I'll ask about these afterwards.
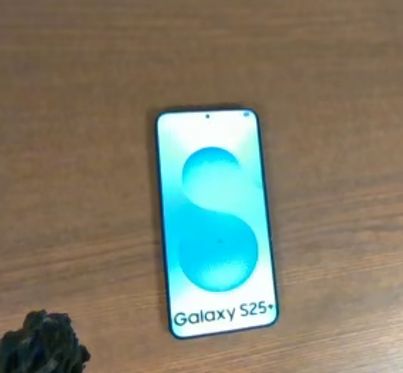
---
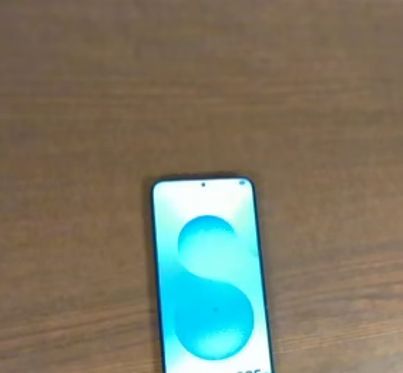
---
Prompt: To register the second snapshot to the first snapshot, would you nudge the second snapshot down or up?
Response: up

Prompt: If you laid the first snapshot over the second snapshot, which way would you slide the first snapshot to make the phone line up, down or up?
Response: down

